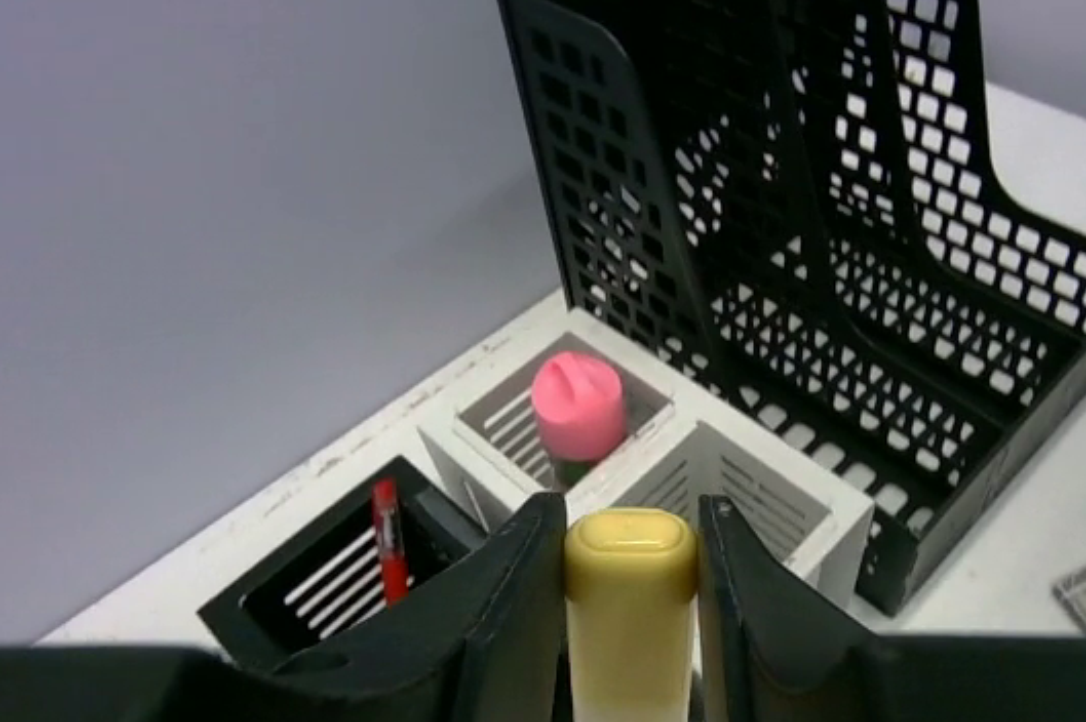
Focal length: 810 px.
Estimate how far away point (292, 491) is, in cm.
52.4
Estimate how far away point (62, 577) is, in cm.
46.0
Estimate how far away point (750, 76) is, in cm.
38.6
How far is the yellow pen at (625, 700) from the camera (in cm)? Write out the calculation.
Physical size ≈ 2.1 cm
Edge pixels: (571, 700), (688, 700)
Apparent size = 688 - 571 = 117 px
Distance = focal length × physical size / apparent size = 810 × 2.1 / 117 = 14.5 cm
